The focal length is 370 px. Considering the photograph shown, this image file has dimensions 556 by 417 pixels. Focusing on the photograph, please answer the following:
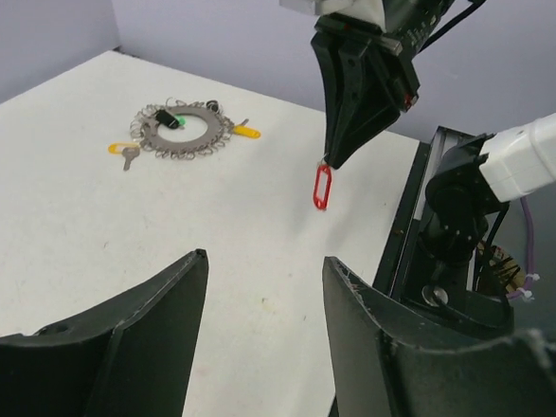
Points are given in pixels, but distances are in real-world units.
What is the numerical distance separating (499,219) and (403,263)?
0.432 feet

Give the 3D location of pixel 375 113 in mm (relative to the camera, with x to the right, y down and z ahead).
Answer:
(88, -85, 337)

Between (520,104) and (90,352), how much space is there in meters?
0.72

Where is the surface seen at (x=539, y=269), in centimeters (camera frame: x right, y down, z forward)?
(33.7, 7.9, 47.5)

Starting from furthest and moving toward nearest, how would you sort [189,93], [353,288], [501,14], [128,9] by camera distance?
[128,9], [189,93], [501,14], [353,288]

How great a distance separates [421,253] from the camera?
467 millimetres

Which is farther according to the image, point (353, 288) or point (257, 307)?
point (257, 307)

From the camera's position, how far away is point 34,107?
0.66 metres

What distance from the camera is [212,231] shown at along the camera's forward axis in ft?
1.58

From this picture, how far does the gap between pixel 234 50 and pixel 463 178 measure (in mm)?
558

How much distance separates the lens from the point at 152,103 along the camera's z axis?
0.69 m

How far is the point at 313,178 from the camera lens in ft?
1.89

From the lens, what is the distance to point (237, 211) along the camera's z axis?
50.9 cm

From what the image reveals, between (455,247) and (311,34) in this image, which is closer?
(455,247)

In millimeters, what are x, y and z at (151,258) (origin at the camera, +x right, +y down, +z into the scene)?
(-153, 60, 445)

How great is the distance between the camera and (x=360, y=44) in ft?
0.92

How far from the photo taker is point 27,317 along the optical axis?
0.38 meters

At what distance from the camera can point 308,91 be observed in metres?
0.75

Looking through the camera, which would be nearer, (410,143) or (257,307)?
(257,307)

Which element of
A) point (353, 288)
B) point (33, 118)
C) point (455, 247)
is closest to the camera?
point (353, 288)

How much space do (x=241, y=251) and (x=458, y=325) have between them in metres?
0.26

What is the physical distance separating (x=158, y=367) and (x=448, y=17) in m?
0.65

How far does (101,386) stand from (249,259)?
393 millimetres
